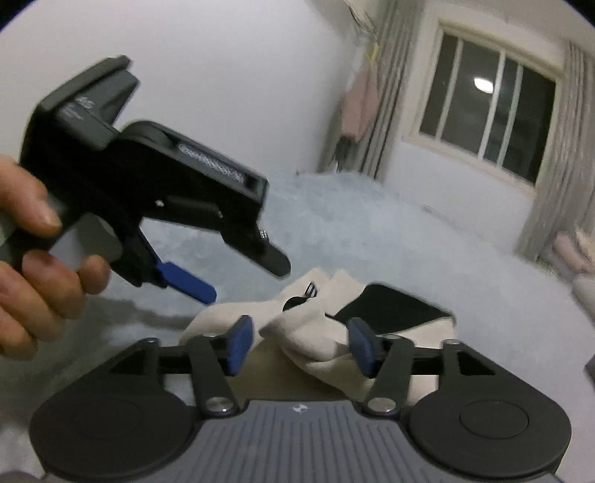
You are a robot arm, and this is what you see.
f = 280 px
Need the farther of the spot at (195, 103) and the spot at (433, 270) from the camera. -> The spot at (195, 103), it's more distant.
I want to know how far the spot at (411, 175) is from the camera. [centimeters] -> 229.6 centimetres or so.
Not the pixel distance, the real one: how far is the spot at (433, 270) from the spot at (306, 217)? [centimeters] -> My estimate is 27.5 centimetres.
Compare the depth of the spot at (260, 276) and the spot at (253, 116). Which is farther? -> The spot at (253, 116) lies farther out.
I want to know how far the spot at (306, 217) is from the camera. [centimeters] -> Looks like 55.0 centimetres.
What depth does the camera see the spot at (423, 138) at? [centimeters] -> Close to 219.2 centimetres.
Could you work out the distance between the spot at (423, 138) and the spot at (411, 175)? [centimeters] -> ~38.1 centimetres
